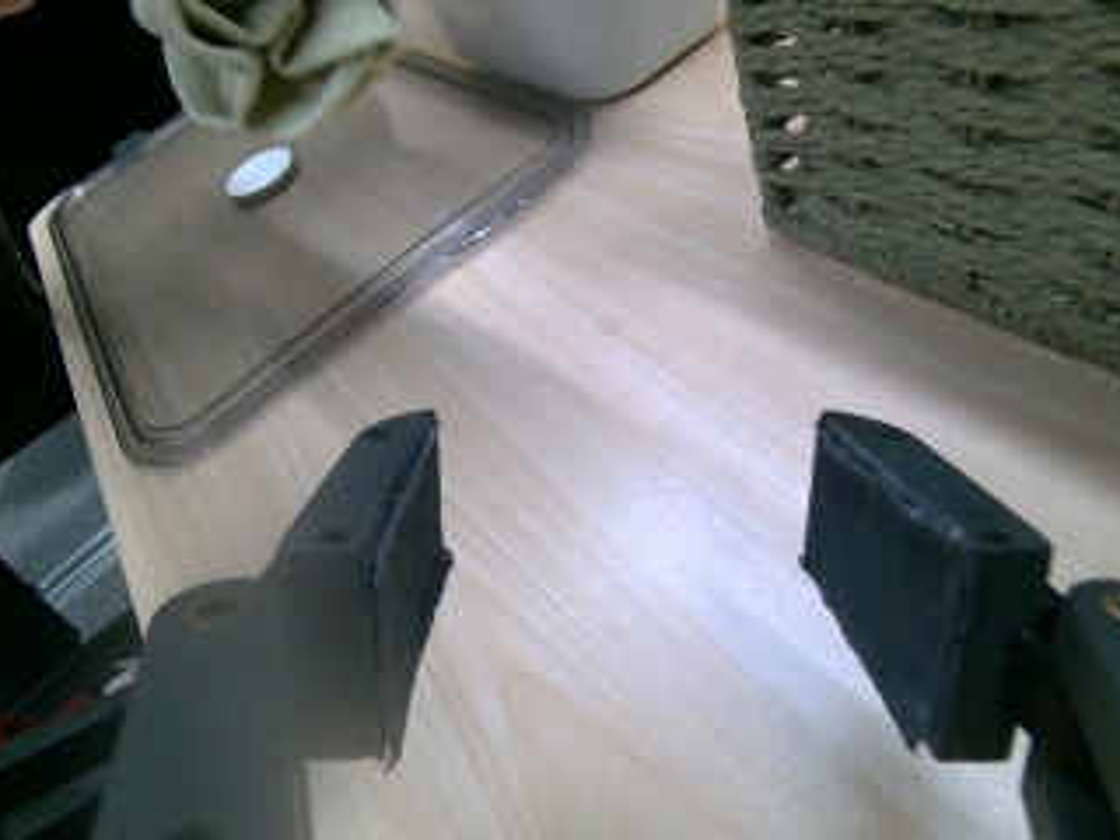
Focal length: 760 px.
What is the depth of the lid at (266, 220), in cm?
32.7
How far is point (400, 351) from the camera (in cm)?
24.0
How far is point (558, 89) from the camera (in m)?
0.299
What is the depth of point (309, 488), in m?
0.216
